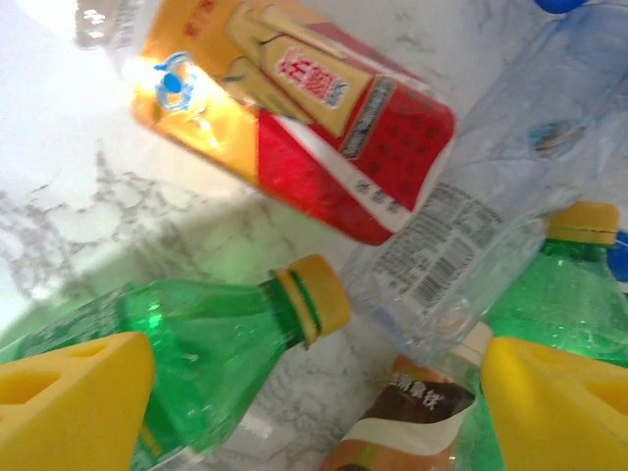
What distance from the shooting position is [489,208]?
132 mm

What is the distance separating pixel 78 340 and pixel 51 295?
0.044 metres

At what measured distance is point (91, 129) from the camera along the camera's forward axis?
0.475 feet

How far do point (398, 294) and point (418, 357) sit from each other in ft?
0.111

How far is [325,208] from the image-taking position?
12.1 cm

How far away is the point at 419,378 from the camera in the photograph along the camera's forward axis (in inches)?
6.22

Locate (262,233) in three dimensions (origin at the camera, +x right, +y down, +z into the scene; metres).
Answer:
(-0.022, 0.000, 0.165)

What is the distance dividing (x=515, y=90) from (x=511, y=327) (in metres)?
0.099

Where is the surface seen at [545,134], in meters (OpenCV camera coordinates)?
(0.086, -0.037, 0.141)

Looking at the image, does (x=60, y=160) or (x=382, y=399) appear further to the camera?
(x=382, y=399)

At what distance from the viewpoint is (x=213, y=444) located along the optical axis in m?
0.118

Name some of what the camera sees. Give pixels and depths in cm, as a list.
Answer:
- green bottle (197, 347): 11.6 cm

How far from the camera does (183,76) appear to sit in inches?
4.03

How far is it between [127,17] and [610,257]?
0.231m

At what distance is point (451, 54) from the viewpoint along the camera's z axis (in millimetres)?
181

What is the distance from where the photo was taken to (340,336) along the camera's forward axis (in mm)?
179

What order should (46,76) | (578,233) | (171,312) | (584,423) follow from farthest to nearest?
(578,233) → (46,76) → (171,312) → (584,423)

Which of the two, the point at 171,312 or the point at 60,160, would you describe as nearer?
the point at 171,312
